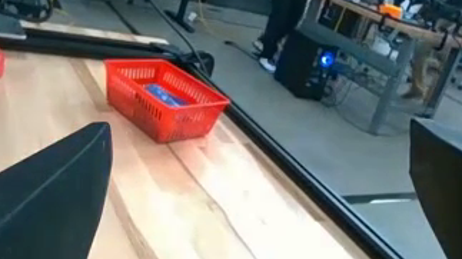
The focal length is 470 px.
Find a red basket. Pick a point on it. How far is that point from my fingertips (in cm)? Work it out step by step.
Where the fingertips would meet: pixel (271, 146), depth ≈ 10.9 cm
Red basket: pixel (169, 122), depth ≈ 57.7 cm
Ahead = object depth − fingertip depth = 57.7 − 10.9 = 46.8 cm
Right of the fingertips ≈ -8.0 cm
Down from the fingertips ≈ 5.0 cm
Distance = √(ahead² + right² + down²) = √(46.8² + (-8.0)² + 5.0²) = 47.7 cm
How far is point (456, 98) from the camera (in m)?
4.607
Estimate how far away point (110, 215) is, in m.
0.426
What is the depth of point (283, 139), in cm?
292.1
